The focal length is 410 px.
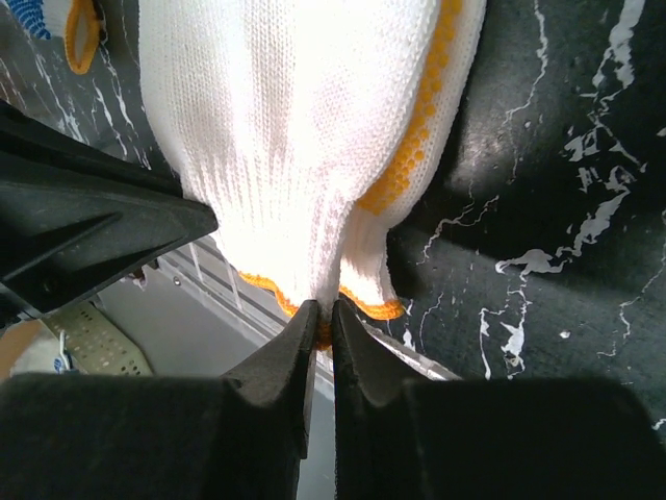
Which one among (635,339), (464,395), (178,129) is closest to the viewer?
(464,395)

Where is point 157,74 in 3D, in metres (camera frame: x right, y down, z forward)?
(-0.066, -0.068, 0.152)

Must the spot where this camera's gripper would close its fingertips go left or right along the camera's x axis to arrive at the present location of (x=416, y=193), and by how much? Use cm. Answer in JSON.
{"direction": "right", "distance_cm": 3.0}

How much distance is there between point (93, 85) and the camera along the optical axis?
11.97 inches

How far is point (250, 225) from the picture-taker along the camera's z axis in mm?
158

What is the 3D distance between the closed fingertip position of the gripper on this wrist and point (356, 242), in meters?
0.027

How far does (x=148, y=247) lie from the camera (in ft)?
0.557

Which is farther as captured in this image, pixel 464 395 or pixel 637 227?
pixel 637 227

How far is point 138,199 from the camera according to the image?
0.505 feet

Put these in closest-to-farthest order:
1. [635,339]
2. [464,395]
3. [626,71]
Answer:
[464,395], [626,71], [635,339]

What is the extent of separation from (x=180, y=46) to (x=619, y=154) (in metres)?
0.144

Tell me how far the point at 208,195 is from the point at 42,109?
376 millimetres

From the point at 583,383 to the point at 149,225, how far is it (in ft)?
0.529

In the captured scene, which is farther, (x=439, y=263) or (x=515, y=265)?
(x=439, y=263)

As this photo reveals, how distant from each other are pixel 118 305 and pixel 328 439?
1.547 feet

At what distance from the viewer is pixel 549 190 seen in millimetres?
123

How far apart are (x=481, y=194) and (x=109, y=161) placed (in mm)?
141

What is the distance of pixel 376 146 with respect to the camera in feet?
0.393

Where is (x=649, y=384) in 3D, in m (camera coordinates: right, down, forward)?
(0.104, 0.043, 0.133)

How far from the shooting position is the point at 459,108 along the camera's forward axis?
12.9 centimetres

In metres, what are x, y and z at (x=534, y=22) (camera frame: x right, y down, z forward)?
(0.052, -0.060, 0.104)

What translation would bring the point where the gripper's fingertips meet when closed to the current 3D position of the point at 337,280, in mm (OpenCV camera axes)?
(4, -10, -4)

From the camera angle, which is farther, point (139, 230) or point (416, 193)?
point (139, 230)

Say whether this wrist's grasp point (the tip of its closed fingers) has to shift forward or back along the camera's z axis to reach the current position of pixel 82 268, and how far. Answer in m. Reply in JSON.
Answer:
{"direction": "forward", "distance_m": 0.020}

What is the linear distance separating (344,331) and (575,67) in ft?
0.296

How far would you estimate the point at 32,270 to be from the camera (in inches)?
6.32

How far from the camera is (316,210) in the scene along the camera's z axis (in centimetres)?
13.8
